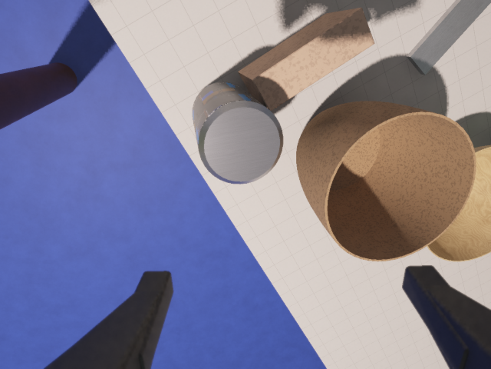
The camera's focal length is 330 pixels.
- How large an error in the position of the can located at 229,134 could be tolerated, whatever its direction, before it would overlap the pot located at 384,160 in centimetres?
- Around 4.5 cm
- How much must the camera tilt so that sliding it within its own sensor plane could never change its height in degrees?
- Around 26°
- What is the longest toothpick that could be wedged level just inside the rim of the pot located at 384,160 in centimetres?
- Around 13.8 cm
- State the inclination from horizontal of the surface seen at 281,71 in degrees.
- Around 0°
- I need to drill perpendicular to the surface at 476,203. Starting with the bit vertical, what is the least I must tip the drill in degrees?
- Around 56°
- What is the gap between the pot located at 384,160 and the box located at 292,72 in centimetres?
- Around 4.1 cm
